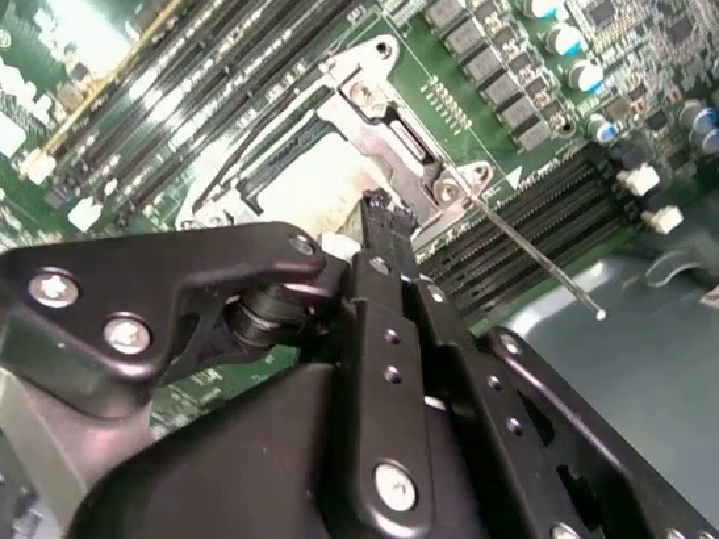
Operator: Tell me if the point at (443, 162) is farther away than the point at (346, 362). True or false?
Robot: true
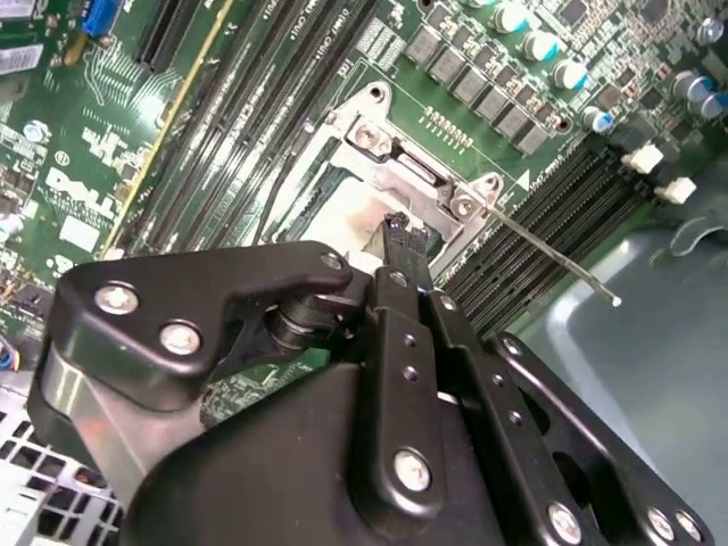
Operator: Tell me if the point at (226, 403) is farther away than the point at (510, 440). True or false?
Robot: true
